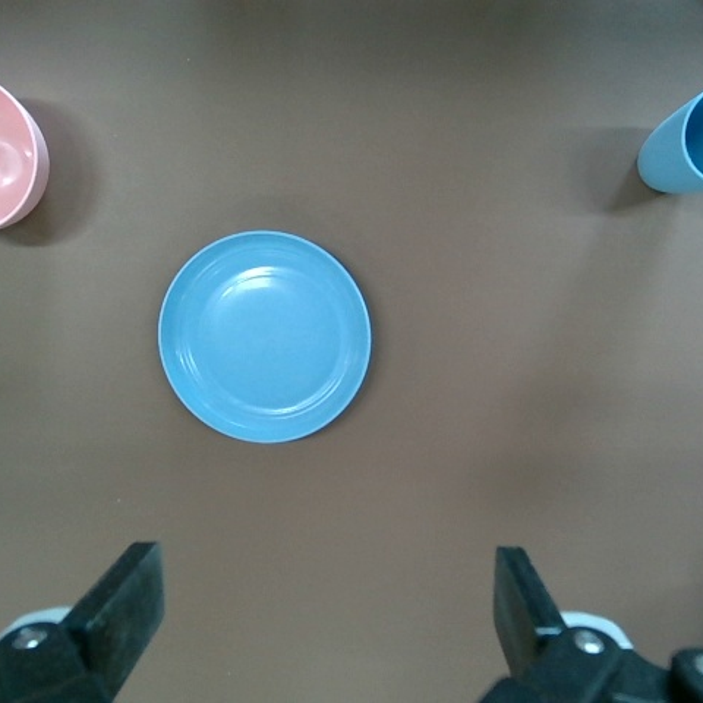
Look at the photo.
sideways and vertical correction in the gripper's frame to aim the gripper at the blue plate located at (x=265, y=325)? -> The alignment correction needed for the blue plate located at (x=265, y=325) in gripper coordinates is 8.7 centimetres to the left and 4.2 centimetres up.
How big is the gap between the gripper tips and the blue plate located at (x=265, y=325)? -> The gap between the jaw tips and the blue plate is about 40.3 centimetres.
